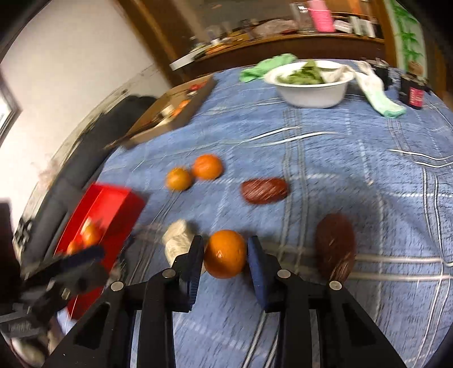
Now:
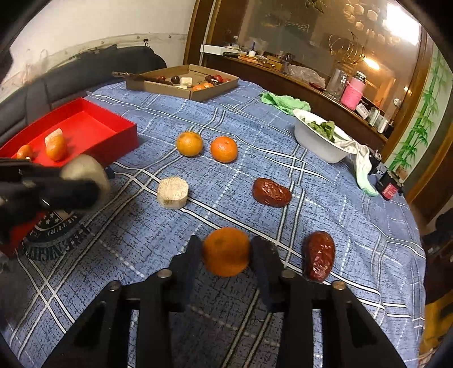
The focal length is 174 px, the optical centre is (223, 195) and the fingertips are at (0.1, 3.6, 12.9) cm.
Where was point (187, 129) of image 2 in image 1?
[176, 163]
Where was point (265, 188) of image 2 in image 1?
[250, 191]
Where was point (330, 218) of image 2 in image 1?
[346, 184]
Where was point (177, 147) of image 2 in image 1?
[173, 187]
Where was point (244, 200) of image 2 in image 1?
[240, 212]
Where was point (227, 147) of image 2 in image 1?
[205, 165]
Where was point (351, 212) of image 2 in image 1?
[375, 158]
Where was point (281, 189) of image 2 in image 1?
[270, 182]
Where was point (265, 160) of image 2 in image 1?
[255, 151]
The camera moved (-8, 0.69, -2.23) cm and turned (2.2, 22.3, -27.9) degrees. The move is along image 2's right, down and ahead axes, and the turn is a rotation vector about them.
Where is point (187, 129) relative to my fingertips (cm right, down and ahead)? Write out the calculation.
Same point in image 1: (176, 163)
Lens distortion: small
Without the rotation = (176, 163) rotated by (-2.2, -22.3, 27.9) degrees = (119, 125)
Parallax in x = 119 - 187 = -68 px
Pixels from centre = 119 - 223 = -104 px
Depth = (focal length * move right - pixels from centre * move ahead) / parallax = (174 * (-8) - (-104) * (-2.23)) / (-68) = (-1392 - 231.92) / (-68) = -1623.92 / (-68) = 23.9 cm
Right of the camera ≈ -5.3 cm
Down from the camera ≈ -9.7 cm
Offset = (right, down, depth) - fingertips = (-5.3, -9.7, 23.9) - (0.1, 3.6, 12.9) = (-5.4, -13.3, 11.0) cm
Between the fingers? no
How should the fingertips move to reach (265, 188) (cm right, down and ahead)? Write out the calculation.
Same point in image 1: (250, 191)
Lens distortion: small
Without the rotation = (250, 191) rotated by (-2.2, -22.3, 27.9) degrees = (181, 194)
Parallax in x = 181 - 265 = -84 px
Pixels from centre = 181 - 223 = -42 px
Depth = (focal length * move right - pixels from centre * move ahead) / parallax = (174 * (-8) - (-42) * (-2.23)) / (-84) = (-1392 - 93.66) / (-84) = -1485.66 / (-84) = 17.7 cm
Right of the camera = (x - centre x) * depth / focal length = (265 - 223) * 17.7 / 174 = 4.3 cm
Down from the camera = (y - centre y) * depth / focal length = (188 - 195) * 17.7 / 174 = -0.7 cm
Offset = (right, down, depth) - fingertips = (4.3, -0.7, 17.7) - (0.1, 3.6, 12.9) = (4.2, -4.3, 4.8) cm
Between the fingers? no
